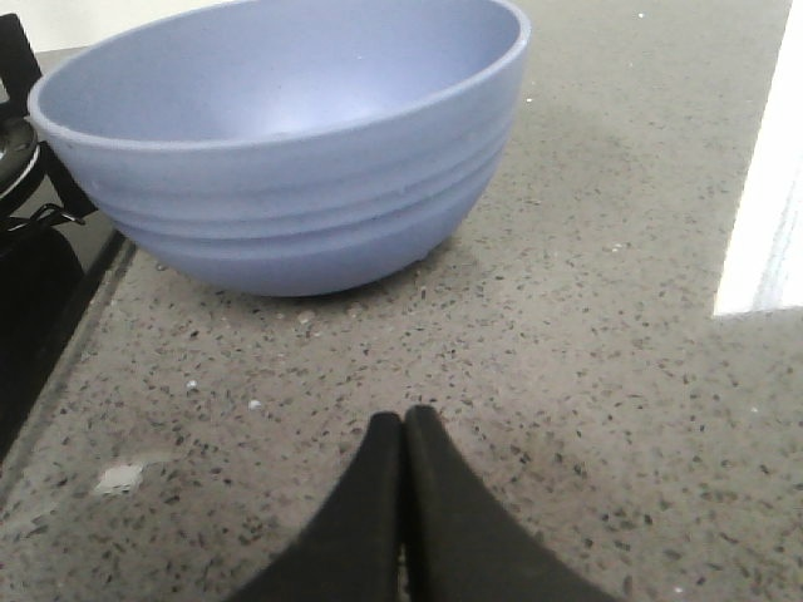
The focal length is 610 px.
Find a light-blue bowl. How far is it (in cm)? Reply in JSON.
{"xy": [295, 139], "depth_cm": 13.2}
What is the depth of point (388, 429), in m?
0.103
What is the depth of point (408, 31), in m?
0.256
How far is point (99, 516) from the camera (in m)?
0.150
